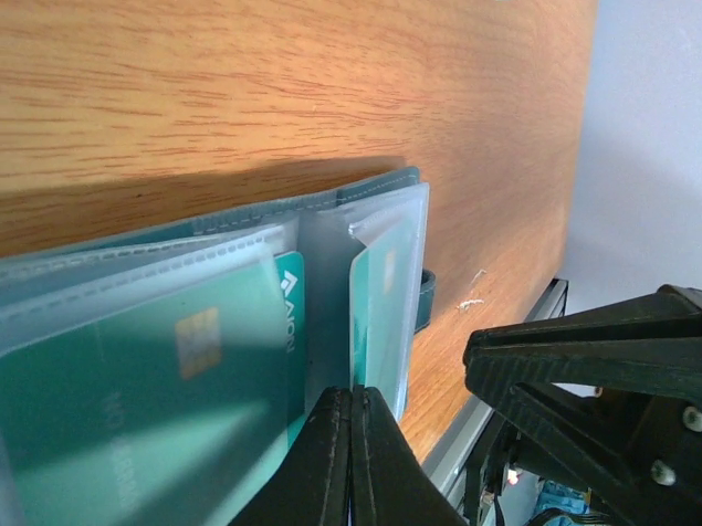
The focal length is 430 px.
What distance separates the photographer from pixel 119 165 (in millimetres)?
73

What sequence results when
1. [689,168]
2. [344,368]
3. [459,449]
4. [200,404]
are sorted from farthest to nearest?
[689,168] → [459,449] → [344,368] → [200,404]

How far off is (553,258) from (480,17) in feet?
1.178

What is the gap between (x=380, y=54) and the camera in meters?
0.134

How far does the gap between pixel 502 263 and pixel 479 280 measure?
0.050 meters

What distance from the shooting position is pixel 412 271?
0.136 metres

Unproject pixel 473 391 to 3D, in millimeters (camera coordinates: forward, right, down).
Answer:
(148, 42, 44)

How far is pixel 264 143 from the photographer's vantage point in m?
0.100

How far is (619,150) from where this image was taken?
53.1 cm

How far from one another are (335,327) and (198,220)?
0.119 ft

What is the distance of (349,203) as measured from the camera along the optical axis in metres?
0.107

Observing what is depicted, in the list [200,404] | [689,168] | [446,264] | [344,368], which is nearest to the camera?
[200,404]

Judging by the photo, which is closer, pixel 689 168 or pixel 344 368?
pixel 344 368

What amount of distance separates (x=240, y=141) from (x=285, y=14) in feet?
0.107

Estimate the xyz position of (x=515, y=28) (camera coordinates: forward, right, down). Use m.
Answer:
(0.243, 0.094, -0.134)

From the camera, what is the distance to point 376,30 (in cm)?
13.0

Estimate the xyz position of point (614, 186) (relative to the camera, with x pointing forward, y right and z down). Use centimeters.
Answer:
(54.6, 33.4, -9.8)

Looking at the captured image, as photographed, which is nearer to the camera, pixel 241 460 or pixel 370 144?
pixel 241 460

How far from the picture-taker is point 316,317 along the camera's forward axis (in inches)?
3.76

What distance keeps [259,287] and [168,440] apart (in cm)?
3.0

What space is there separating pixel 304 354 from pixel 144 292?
42 millimetres

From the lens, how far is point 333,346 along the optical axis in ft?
0.315

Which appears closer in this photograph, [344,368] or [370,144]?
[344,368]
